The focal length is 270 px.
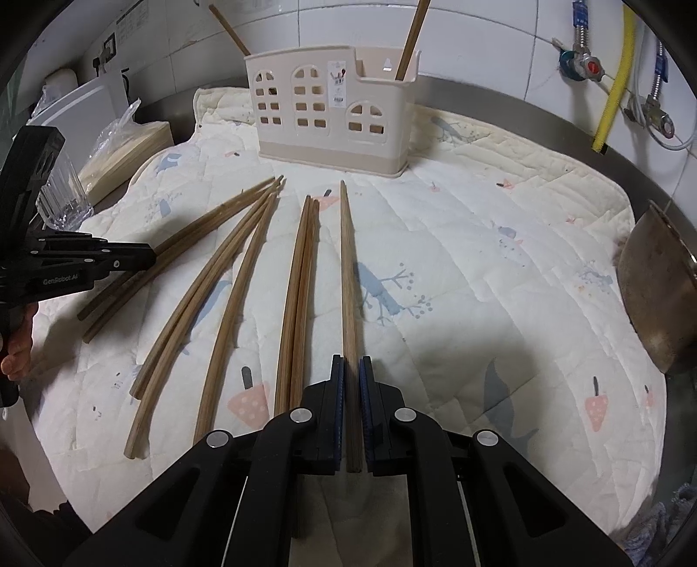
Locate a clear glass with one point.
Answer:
[61, 196]

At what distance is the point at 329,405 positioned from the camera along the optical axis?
8.5cm

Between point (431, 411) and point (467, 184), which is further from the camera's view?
point (467, 184)

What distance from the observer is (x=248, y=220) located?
0.212 meters

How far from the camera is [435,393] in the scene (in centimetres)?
12.6

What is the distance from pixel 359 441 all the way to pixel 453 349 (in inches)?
2.88

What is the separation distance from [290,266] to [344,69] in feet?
0.635

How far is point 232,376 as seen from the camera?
131 mm

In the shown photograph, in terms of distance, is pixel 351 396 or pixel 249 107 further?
pixel 249 107

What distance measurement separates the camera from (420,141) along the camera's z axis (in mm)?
301

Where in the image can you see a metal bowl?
[658,297]

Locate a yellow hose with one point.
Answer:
(622, 71)

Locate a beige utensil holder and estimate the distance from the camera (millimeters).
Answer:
(327, 118), 233 millimeters

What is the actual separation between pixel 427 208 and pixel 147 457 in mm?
281

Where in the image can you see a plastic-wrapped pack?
(126, 148)

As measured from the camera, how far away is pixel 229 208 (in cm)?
22.9

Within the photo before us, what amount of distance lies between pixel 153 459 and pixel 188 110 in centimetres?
59.1

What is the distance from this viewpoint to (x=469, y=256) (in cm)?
19.1

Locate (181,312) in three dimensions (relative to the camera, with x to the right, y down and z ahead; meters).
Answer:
(-0.109, 0.010, 0.152)

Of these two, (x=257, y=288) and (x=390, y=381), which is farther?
(x=257, y=288)

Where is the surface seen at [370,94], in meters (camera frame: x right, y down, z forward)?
(0.021, -0.189, 0.199)

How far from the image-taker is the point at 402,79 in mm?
181
